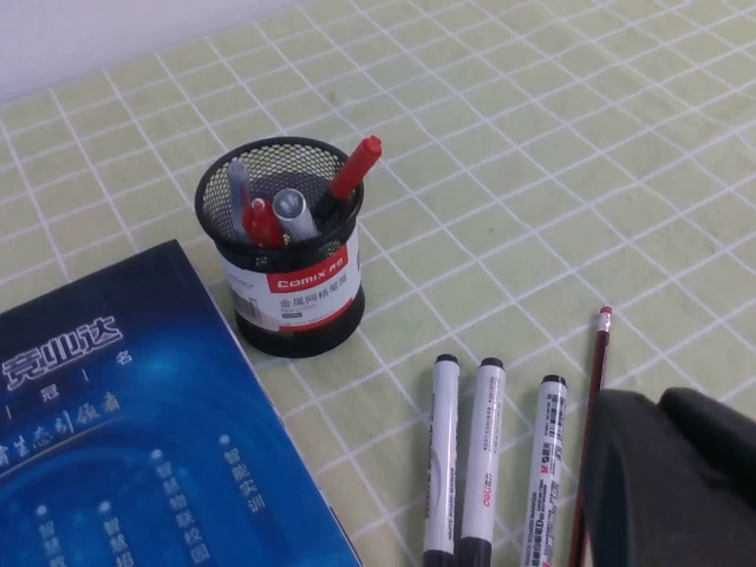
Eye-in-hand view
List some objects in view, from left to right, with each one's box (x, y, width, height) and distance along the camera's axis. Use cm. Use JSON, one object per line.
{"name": "dark blue book", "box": [0, 242, 360, 325], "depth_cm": 33.8}
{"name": "black mesh pen holder", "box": [195, 137, 170, 221], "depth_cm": 39.2}
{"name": "red pen", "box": [242, 197, 43, 51], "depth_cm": 35.5}
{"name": "white marker pen", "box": [272, 188, 47, 54], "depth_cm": 32.2}
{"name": "red pen", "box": [313, 136, 70, 88], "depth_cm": 35.5}
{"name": "white marker pen", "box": [423, 354, 37, 213], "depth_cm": 35.2}
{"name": "white marker pen", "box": [458, 358, 48, 209], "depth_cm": 36.7}
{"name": "white marker pen", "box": [521, 374, 47, 193], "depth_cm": 34.8}

